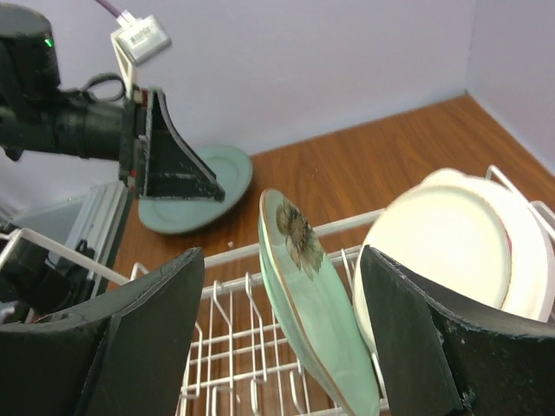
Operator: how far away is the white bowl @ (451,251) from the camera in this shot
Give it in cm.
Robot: roughly 27.2 centimetres
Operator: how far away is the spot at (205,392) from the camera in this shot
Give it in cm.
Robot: roughly 39.8 centimetres
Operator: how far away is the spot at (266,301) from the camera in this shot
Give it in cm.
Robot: roughly 46.3 centimetres
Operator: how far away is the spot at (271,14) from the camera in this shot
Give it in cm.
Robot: roughly 55.6 centimetres
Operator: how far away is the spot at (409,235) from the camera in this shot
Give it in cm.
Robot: roughly 31.4 centimetres
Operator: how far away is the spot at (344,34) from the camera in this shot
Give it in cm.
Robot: roughly 58.8 centimetres
